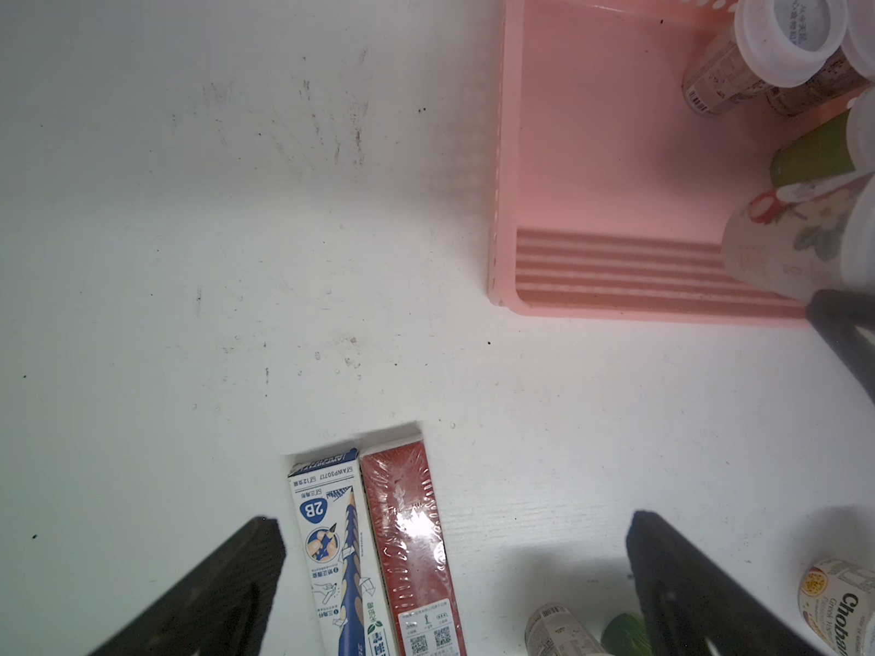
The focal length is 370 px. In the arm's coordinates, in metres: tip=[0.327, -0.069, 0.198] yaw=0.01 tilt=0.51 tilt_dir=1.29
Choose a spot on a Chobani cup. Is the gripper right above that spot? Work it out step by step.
Chobani cup: at (870, 613)
Spot straight below the gripper: (418, 399)
Error right in the picture ≈ 0.343 m
Error up in the picture ≈ -0.156 m
Picture right, in the arm's axes = (cos(yaw), sin(yaw)) = (cos(0.01), sin(0.01)) = (1.000, 0.010)
Picture up, in the arm's axes = (-sin(yaw), cos(yaw)) = (-0.010, 1.000)
Move = error right · picture right + error up · picture up = 0.343 · (1.000, 0.010) + (-0.156) · (-0.010, 1.000) = (0.345, -0.153) m
New position = tip + move = (0.327, -0.069) + (0.345, -0.153) = (0.672, -0.222) m
Length of the move = √(0.345² + (-0.153)²) = 0.377 m
Lined up (within 0.02 m)? 0.377 ≥ 0.02, so no
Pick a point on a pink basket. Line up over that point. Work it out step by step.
Pink basket: at (625, 176)
Spot straight below the gripper: (418, 399)
Error right in the picture ≈ 0.172 m
Error up in the picture ≈ 0.168 m
Picture right, in the arm's axes = (cos(yaw), sin(yaw)) = (cos(0.01), sin(0.01)) = (1.000, 0.010)
Picture up, in the arm's axes = (-sin(yaw), cos(yaw)) = (-0.010, 1.000)
Move = error right · picture right + error up · picture up = 0.172 · (1.000, 0.010) + 0.168 · (-0.010, 1.000) = (0.170, 0.170) m
New position = tip + move = (0.327, -0.069) + (0.170, 0.170) = (0.497, 0.101) m
Length of the move = √(0.170² + 0.170²) = 0.240 m
Already lined up (within 0.02 m)? 0.240 ≥ 0.02, so no
